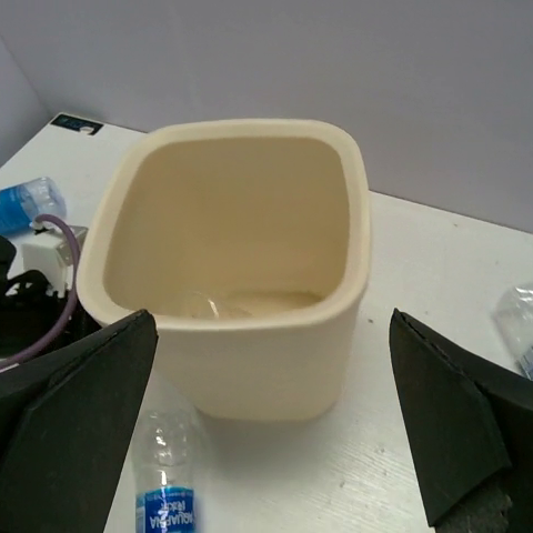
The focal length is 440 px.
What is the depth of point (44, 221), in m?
0.44
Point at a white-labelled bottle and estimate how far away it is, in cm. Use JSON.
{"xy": [162, 441], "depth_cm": 49.2}
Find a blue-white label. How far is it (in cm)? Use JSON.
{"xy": [164, 510], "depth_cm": 40.4}
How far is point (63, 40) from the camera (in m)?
0.70
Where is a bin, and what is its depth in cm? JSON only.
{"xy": [241, 211], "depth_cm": 45.5}
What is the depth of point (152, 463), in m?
0.48
